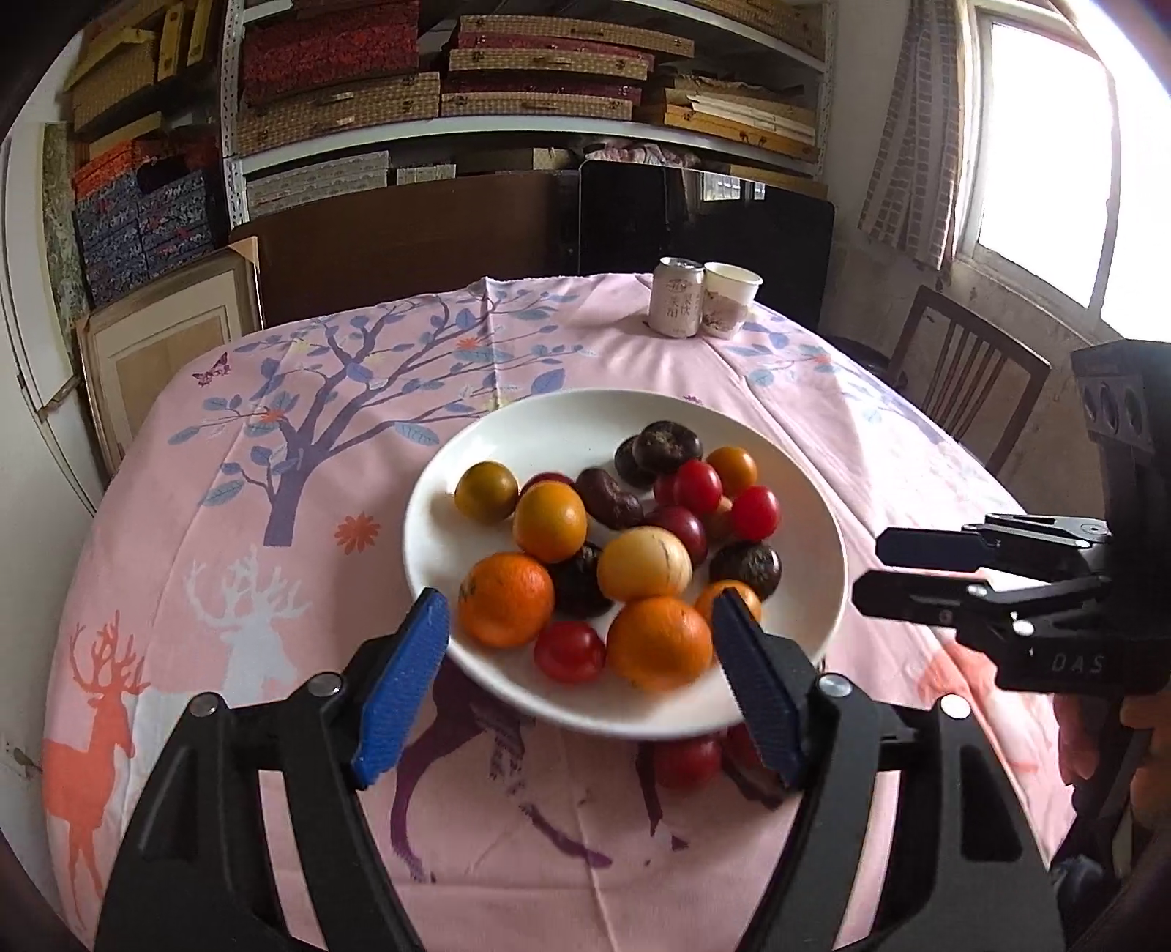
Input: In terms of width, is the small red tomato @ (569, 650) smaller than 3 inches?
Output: yes
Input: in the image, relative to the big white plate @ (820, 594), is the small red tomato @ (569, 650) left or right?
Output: left
